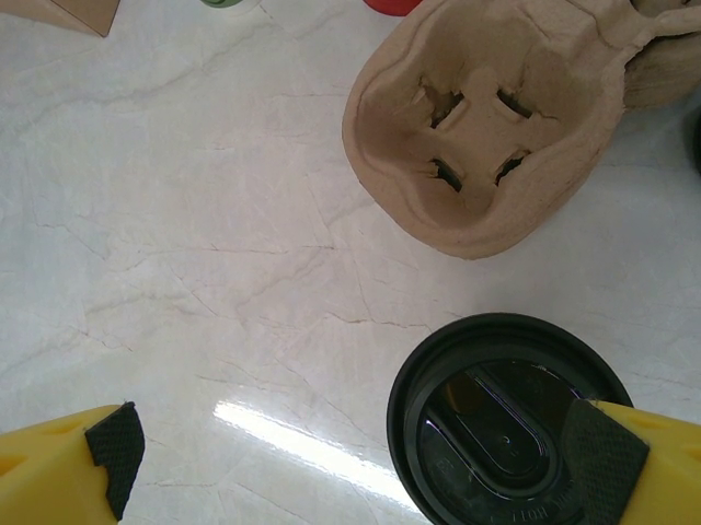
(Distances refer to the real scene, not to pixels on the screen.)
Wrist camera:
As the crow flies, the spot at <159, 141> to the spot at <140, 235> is 81 mm.
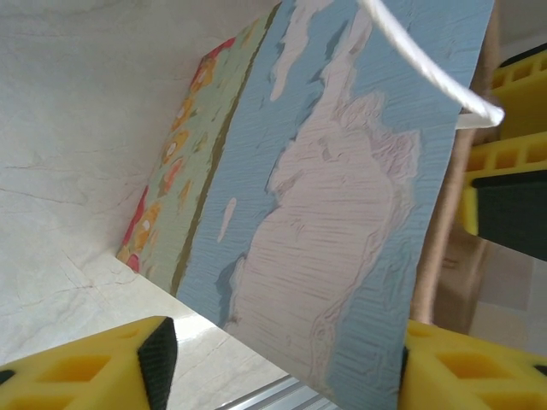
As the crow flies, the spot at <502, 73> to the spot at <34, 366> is 208 mm.
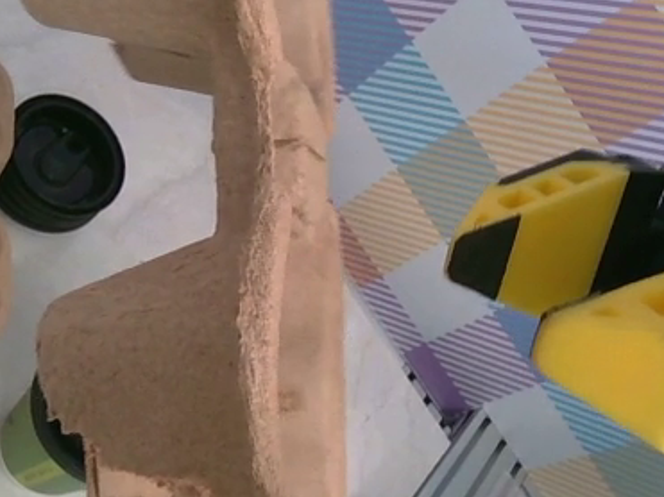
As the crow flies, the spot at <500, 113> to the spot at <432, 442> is 320 mm.
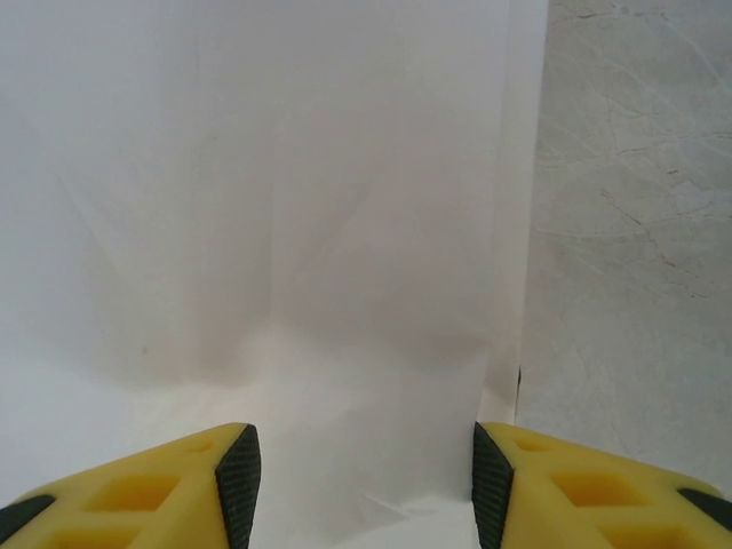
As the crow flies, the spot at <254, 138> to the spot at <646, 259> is 139 mm.
